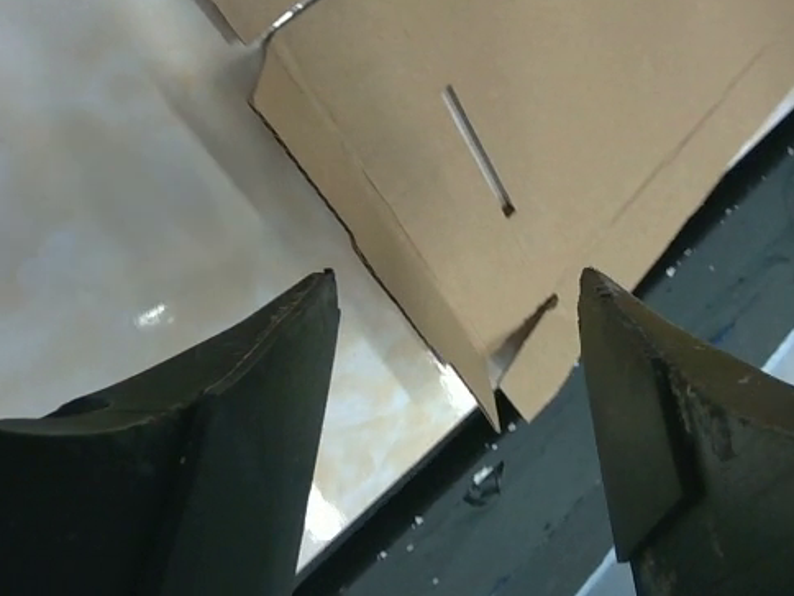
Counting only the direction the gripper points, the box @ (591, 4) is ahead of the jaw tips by 10.5 centimetres.
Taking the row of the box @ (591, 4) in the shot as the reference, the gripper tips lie below it.
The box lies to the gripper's right.
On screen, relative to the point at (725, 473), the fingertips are higher.
